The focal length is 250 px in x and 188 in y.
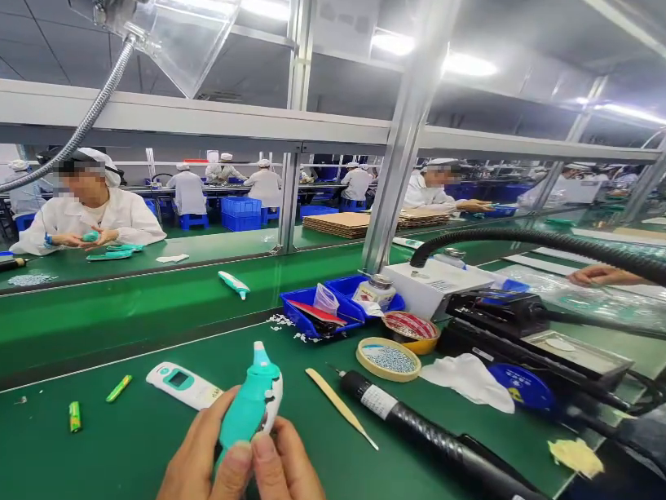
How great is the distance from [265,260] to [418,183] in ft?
4.946

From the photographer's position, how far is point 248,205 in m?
3.177

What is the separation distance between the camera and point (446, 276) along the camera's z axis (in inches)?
25.38

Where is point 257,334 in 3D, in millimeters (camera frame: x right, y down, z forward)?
(-132, 204, 456)

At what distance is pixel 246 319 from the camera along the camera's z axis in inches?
18.80

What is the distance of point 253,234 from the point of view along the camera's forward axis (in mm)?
1082

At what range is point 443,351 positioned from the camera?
51.1 cm

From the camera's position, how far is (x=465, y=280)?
0.650 metres

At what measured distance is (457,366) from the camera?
1.536 feet

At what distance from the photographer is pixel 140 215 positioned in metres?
0.835

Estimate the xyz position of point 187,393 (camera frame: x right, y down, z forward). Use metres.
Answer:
(-0.184, 0.253, 0.304)

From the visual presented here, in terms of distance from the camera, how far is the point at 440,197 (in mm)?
2244

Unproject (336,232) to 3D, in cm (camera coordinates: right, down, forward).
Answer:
(1.0, -10.8, 123.7)
